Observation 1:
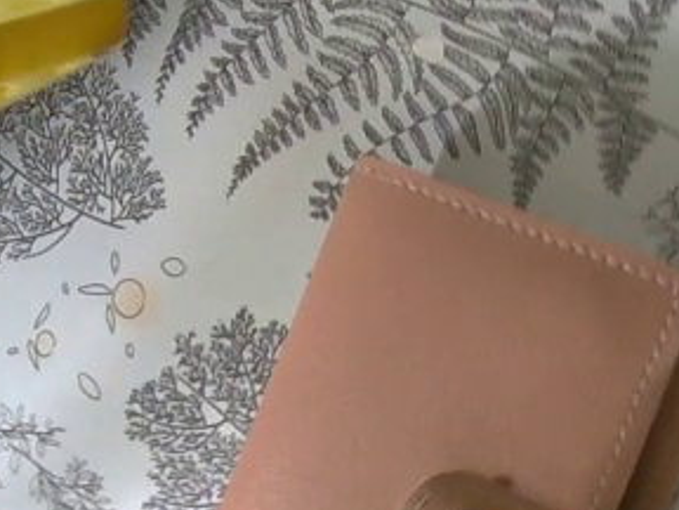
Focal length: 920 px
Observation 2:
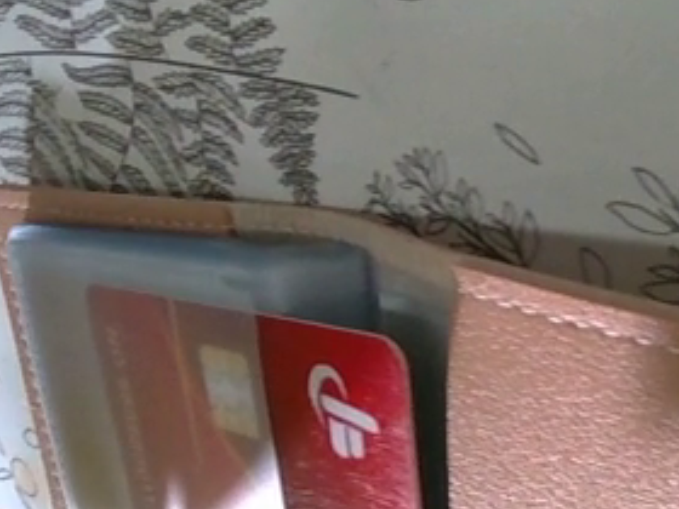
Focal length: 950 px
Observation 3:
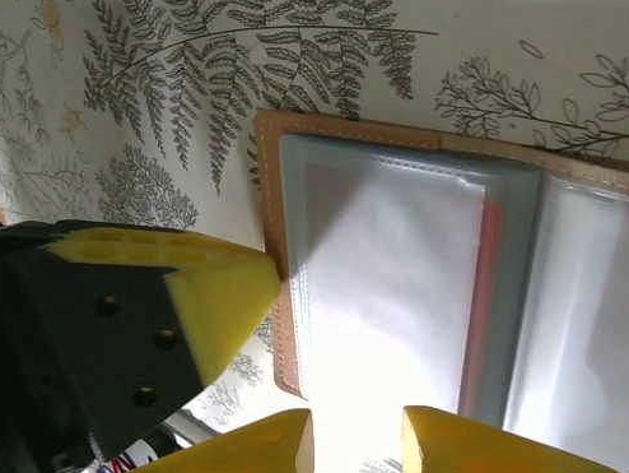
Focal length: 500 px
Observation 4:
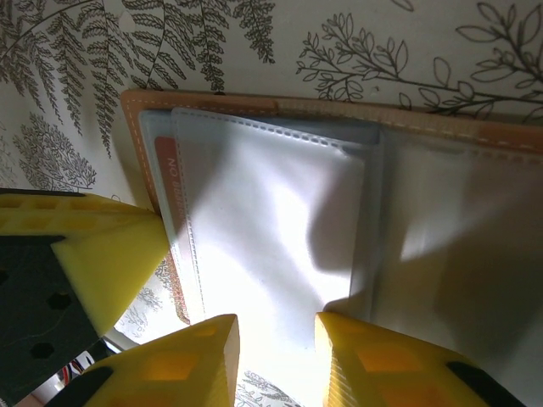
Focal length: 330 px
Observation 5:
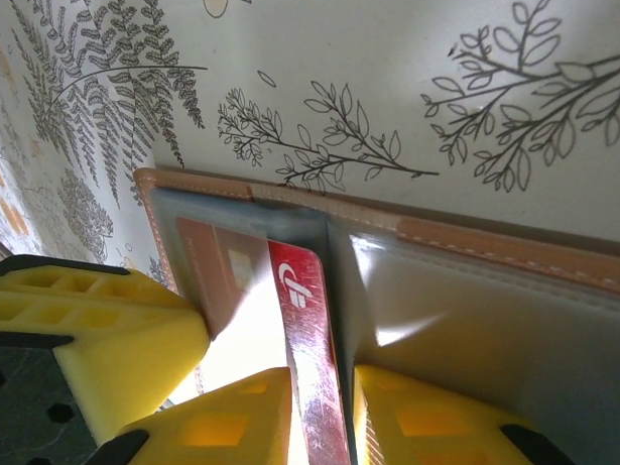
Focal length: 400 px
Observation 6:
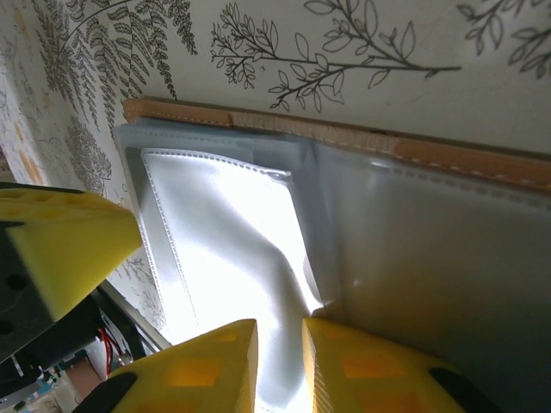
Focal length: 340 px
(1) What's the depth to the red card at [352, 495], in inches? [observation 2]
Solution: 4.0
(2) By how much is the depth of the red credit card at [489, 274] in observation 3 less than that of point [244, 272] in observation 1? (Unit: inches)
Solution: 3.9
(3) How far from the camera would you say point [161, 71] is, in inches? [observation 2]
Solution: 5.1
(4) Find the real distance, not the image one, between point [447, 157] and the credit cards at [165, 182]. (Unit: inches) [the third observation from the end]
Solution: 3.2
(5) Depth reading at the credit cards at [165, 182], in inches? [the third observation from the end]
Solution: 4.2
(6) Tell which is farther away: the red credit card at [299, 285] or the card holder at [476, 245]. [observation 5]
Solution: red credit card
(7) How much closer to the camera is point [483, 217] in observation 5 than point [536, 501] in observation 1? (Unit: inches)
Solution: 3.5
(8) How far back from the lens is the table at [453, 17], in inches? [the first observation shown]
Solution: 7.5
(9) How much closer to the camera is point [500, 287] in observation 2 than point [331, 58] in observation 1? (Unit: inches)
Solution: 4.7
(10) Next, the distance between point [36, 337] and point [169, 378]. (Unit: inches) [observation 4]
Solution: 2.5
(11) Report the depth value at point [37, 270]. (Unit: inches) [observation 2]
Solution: 5.3
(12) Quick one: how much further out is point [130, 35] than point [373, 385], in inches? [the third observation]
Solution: 1.2
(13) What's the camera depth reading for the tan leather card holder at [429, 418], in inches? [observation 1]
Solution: 6.4
